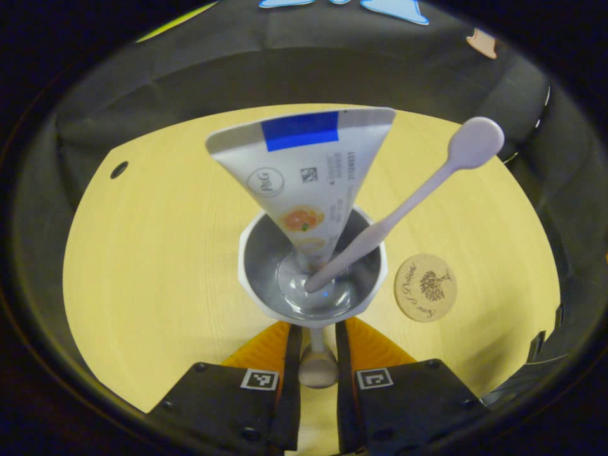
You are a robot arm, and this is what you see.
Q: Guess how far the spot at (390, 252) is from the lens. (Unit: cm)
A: Its depth is about 24.7 cm.
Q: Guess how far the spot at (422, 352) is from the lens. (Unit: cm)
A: Its depth is about 18.1 cm.
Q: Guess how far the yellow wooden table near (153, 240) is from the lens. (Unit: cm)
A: Its depth is about 23.7 cm.
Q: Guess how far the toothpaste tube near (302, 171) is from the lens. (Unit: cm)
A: Its depth is about 6.0 cm.
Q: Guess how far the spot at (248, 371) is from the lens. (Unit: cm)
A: Its depth is about 6.8 cm.
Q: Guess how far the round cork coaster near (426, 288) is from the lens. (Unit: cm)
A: Its depth is about 22.2 cm.
